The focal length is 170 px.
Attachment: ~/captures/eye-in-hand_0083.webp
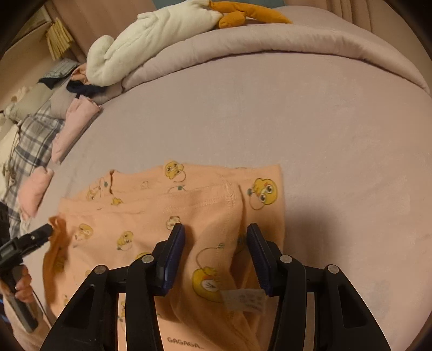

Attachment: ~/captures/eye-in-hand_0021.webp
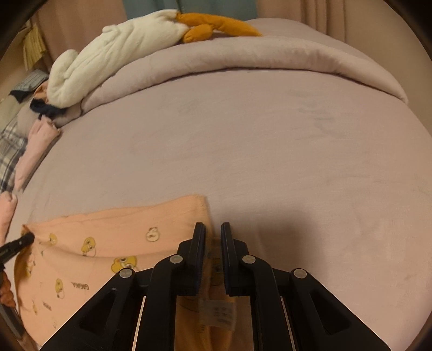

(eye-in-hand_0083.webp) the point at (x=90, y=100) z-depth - 40.0 cm
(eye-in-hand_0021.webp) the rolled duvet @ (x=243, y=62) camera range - 30.3 cm
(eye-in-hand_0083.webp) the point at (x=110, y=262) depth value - 14.2 cm
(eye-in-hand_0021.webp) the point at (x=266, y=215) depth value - 14.3 cm
